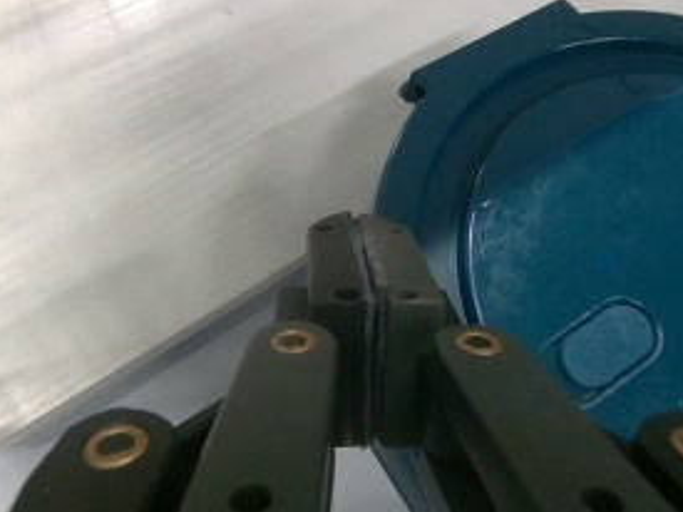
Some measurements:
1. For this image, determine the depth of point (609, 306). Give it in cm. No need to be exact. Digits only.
11
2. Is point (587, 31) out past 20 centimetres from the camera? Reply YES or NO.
NO.
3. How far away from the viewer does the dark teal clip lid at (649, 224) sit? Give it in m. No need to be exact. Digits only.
0.12
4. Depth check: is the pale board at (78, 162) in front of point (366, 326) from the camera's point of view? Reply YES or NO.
NO.
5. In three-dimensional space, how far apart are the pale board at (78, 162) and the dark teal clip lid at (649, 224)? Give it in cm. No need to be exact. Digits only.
17
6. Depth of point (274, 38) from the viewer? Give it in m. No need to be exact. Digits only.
0.20
